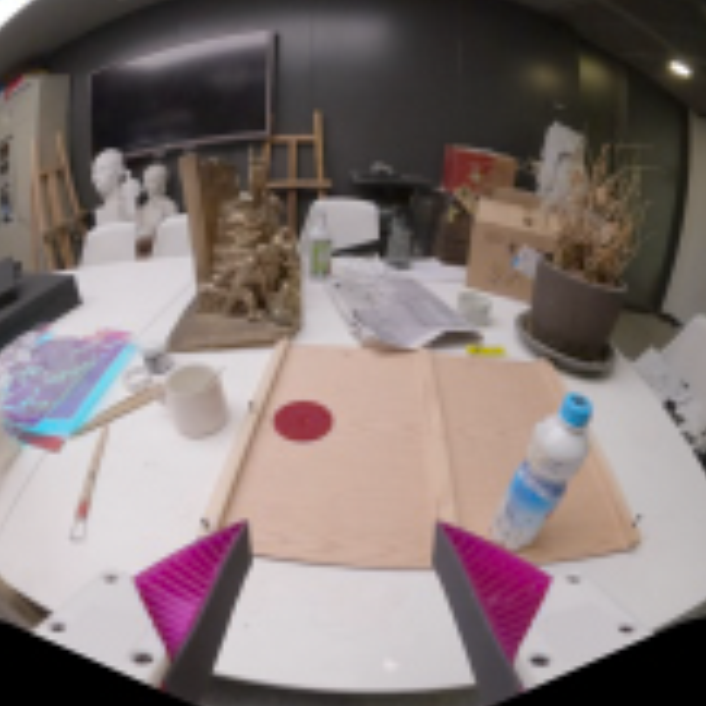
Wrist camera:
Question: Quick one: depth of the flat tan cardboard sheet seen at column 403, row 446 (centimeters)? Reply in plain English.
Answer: It's about 52.6 centimetres away.

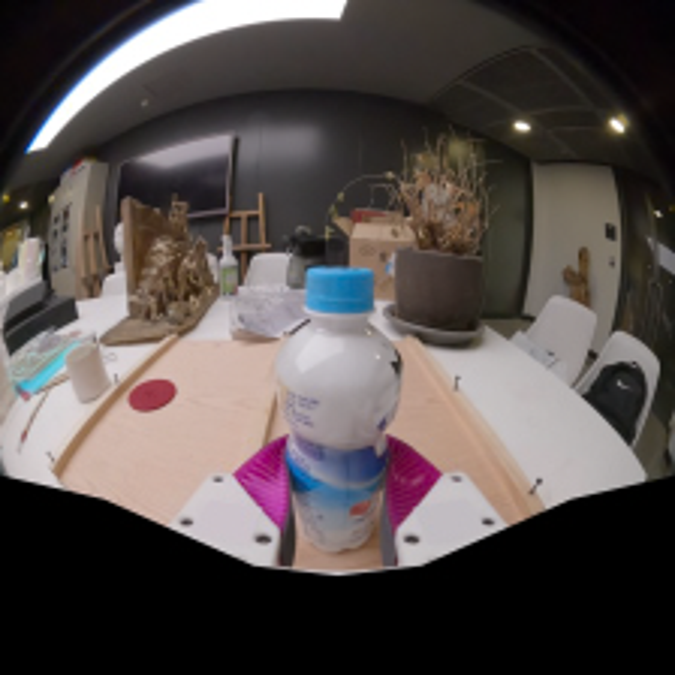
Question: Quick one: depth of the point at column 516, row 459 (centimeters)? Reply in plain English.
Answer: It's about 23.8 centimetres away.

